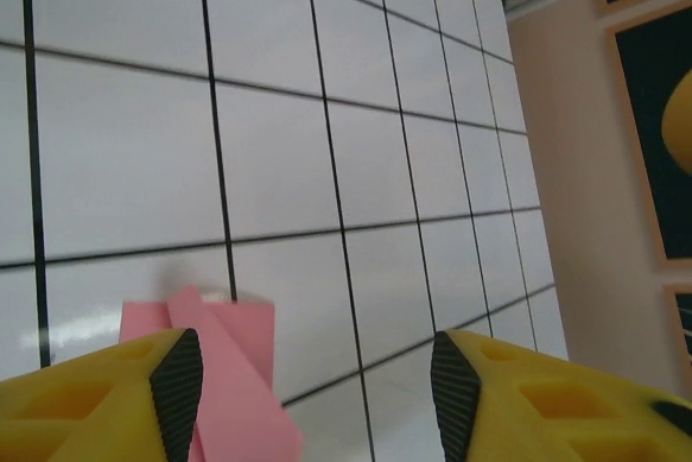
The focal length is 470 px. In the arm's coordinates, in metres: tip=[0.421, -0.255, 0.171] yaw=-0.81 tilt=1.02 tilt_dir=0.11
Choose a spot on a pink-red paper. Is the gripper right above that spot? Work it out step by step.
Pink-red paper: at (245, 425)
Going straight down, the gripper lands at: (56, 332)
Gap right in the image ≈ 0.103 m
Gap up in the image ≈ -0.051 m
Image right, in the arm's axes = (cos(yaw), sin(yaw)) = (cos(-0.81), sin(-0.81)) = (0.689, -0.724)
Image up, in the arm's axes = (-sin(yaw), cos(yaw)) = (0.724, 0.689)
Move = gap right · image right + gap up · image up = 0.103 · (0.689, -0.724) + (-0.051) · (0.724, 0.689) = (0.034, -0.110) m
Target = tip + move = (0.421, -0.255) + (0.034, -0.110) = (0.455, -0.365) m
Distance to move = √(0.034² + (-0.110)²) = 0.115 m
Lined up (within 0.02 m)? 0.115 ≥ 0.02, so no
